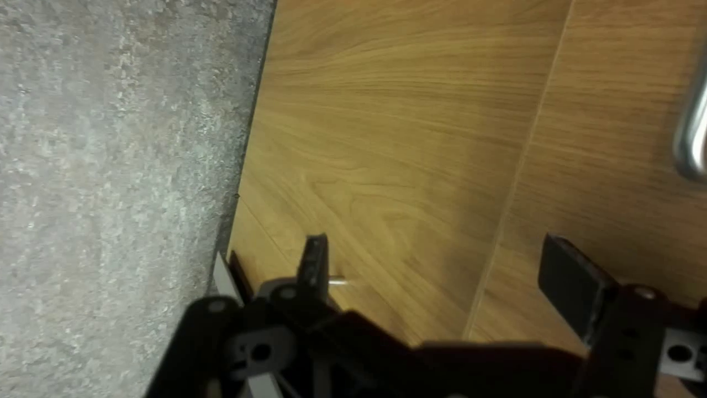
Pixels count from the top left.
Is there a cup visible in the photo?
No, there isn't.
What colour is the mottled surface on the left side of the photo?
Grey
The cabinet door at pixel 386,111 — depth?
320 mm
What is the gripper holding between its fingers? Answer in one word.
Nothing
